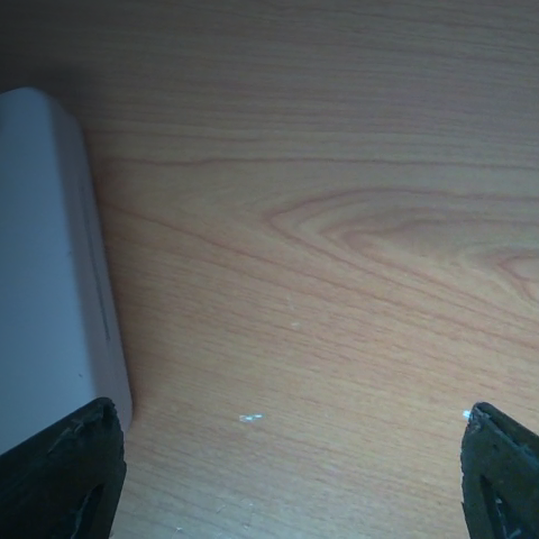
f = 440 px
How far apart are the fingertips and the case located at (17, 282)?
14.5 centimeters.

